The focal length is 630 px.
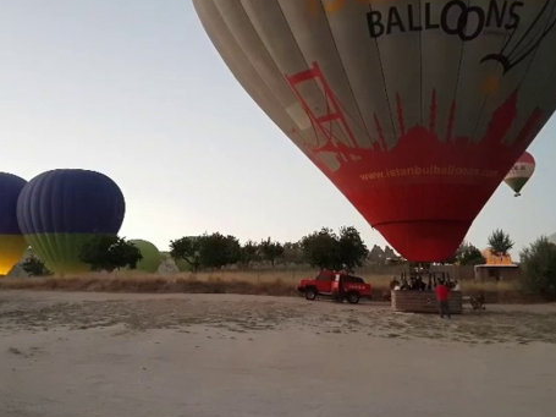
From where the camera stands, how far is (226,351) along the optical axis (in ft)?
43.3

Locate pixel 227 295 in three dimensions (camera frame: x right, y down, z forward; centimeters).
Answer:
(-268, 462, 3336)

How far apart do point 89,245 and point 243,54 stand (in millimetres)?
39123

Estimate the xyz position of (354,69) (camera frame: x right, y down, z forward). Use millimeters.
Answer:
(2341, -4254, 19247)

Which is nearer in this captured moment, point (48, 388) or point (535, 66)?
point (48, 388)

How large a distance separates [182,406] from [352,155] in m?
13.5

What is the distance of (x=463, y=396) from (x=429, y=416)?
4.96ft

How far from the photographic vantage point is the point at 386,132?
19605mm

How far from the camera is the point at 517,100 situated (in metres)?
19.7

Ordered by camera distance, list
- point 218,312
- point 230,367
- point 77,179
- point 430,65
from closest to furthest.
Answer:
point 230,367, point 430,65, point 218,312, point 77,179

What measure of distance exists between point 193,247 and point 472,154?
56.9m

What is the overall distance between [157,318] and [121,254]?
40462 mm

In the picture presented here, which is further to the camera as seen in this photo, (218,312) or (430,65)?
(218,312)

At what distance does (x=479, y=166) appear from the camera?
19.9 m

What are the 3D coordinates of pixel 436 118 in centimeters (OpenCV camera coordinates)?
(479, -274, 1925)

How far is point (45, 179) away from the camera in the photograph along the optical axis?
5755 centimetres

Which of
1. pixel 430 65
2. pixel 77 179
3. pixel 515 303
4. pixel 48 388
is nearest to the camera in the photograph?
pixel 48 388

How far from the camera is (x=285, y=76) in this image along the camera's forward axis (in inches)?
805

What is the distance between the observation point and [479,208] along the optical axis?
20.8 metres

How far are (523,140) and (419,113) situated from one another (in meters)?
3.91

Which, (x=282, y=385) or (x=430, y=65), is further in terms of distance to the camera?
(x=430, y=65)

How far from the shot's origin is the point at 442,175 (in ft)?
64.1

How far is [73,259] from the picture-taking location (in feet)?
185
